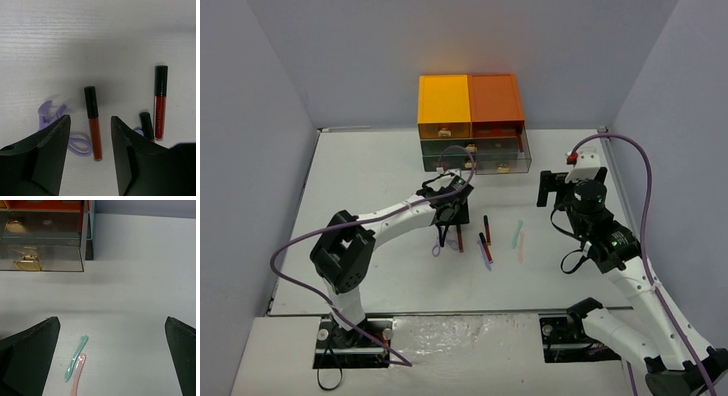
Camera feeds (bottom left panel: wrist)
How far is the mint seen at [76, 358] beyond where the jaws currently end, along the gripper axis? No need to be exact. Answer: Approximately 0.07m.
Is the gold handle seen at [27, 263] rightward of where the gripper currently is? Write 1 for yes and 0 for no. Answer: 0
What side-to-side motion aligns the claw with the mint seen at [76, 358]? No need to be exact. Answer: 0.08m to the left.
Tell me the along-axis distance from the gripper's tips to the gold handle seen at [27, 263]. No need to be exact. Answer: Approximately 0.12m.
